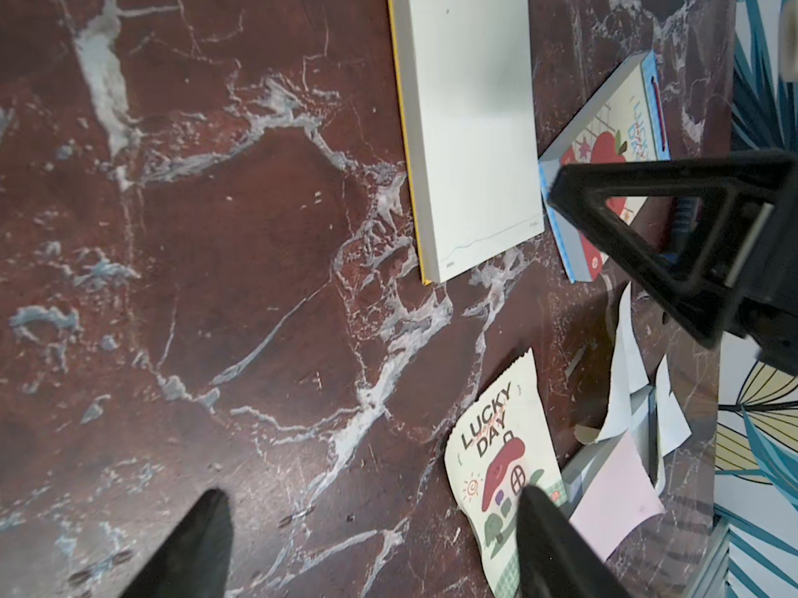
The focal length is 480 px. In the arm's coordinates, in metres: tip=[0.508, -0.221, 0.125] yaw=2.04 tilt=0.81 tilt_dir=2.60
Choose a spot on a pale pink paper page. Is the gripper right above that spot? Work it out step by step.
Pale pink paper page: at (622, 499)
Spot straight below the gripper: (186, 374)
Error right in the image ≈ 0.324 m
Error up in the image ≈ -0.164 m
Image right, in the arm's axes = (cos(yaw), sin(yaw)) = (cos(2.04), sin(2.04)) = (-0.452, 0.892)
Image up, in the arm's axes = (-sin(yaw), cos(yaw)) = (-0.892, -0.452)
Move = error right × image right + error up × image up = 0.324 × (-0.452, 0.892) + (-0.164) × (-0.892, -0.452) = (0.000, 0.363) m
Goal = tip + move = (0.508, -0.221) + (0.000, 0.363) = (0.508, 0.142) m
Distance to move = √(0.000² + 0.363²) = 0.363 m
Lined up (within 0.02 m)? 0.363 ≥ 0.02, so no
